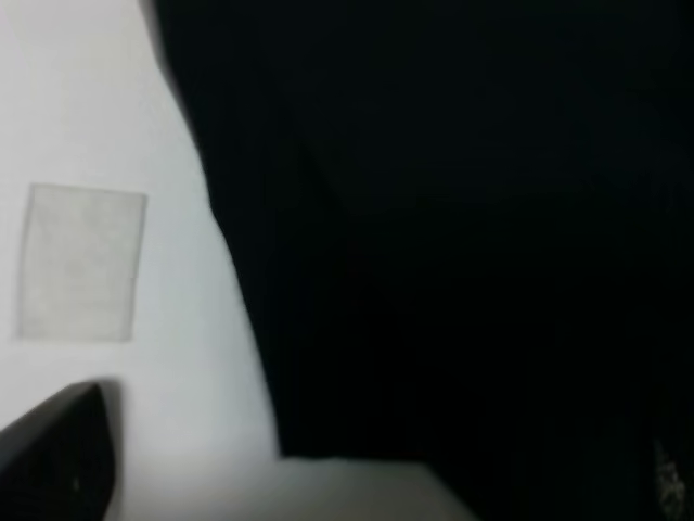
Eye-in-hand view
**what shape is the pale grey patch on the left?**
roughly rectangular, slightly skewed

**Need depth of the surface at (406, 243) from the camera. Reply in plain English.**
Estimated at 13.5 centimeters.

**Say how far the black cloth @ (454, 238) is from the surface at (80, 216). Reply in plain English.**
Best guess: 7.3 centimeters.

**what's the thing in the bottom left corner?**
dark, pointed object, probably a gripper finger

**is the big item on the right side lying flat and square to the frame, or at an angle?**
It's lying at an angle, with its left edge slanting down to the right.

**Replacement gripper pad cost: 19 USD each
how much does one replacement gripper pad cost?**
19 USD

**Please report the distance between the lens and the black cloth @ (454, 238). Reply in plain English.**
13.9 centimeters or so.

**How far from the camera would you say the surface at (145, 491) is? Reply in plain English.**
It's 12.0 centimeters away.

